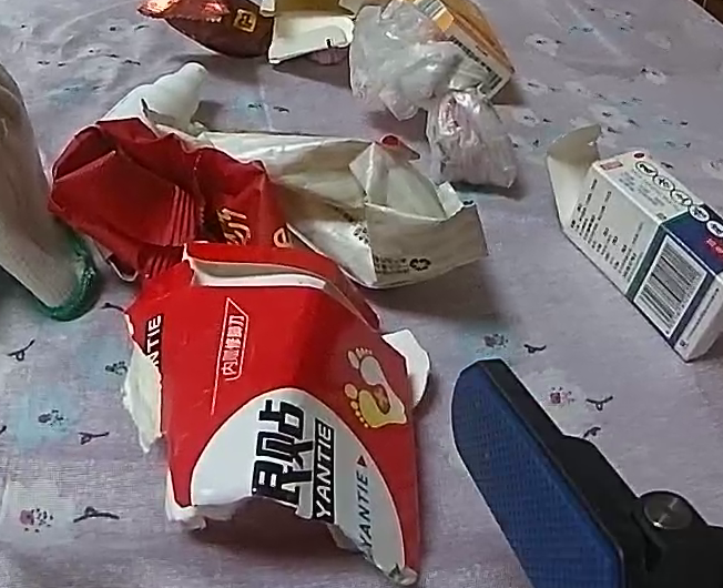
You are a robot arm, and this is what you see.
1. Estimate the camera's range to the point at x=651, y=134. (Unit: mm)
346 millimeters
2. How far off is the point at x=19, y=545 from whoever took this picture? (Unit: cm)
14.2 centimeters
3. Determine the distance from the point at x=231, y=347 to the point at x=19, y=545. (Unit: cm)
7.1 centimeters
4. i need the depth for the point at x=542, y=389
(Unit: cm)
21.1 centimeters
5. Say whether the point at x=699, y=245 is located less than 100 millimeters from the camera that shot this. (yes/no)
No
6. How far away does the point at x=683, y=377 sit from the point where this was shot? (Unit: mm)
223 millimeters
